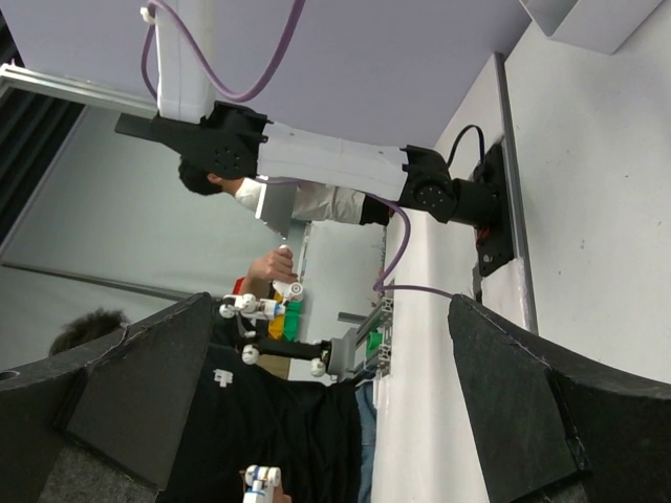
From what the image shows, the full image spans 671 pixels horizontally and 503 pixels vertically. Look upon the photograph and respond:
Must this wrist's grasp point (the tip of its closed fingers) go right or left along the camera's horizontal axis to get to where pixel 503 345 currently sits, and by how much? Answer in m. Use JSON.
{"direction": "right", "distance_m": 0.043}

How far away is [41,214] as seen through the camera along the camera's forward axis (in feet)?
9.124

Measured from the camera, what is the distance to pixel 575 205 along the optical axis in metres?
0.429

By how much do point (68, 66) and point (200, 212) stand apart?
2196mm

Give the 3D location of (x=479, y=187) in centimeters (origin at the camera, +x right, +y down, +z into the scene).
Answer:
(18.8, -8.7, 56.7)

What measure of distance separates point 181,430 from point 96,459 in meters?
0.044

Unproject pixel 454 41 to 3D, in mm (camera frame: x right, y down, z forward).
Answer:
(188, -354, 693)

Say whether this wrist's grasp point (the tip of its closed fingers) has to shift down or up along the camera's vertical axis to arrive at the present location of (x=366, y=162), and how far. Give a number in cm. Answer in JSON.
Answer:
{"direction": "up", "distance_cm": 12.9}

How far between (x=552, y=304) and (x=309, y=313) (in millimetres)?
2191

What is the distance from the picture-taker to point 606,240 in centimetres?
37.6

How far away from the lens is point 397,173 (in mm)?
529

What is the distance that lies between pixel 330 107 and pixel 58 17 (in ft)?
1.659

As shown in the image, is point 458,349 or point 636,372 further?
point 636,372

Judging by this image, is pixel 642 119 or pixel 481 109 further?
pixel 481 109

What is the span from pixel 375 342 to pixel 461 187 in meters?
0.595

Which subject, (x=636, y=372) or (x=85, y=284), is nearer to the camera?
(x=636, y=372)

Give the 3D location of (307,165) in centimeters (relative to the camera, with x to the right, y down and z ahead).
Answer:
(-4.6, -10.9, 52.8)

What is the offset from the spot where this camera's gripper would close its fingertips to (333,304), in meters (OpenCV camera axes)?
(-0.054, 0.322, 2.423)

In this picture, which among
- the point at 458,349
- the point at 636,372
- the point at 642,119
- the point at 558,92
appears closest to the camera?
the point at 458,349

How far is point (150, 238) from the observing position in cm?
282.4

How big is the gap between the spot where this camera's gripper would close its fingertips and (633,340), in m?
0.302

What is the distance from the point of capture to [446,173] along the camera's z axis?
53.6cm

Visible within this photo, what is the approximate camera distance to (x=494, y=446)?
0.339ft

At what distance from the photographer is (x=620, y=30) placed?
1.282 feet

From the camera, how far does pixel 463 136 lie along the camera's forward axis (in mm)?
760

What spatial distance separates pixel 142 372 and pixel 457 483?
58.4 centimetres

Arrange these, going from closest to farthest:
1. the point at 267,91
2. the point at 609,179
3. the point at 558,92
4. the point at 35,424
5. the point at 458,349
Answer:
the point at 35,424
the point at 458,349
the point at 609,179
the point at 558,92
the point at 267,91
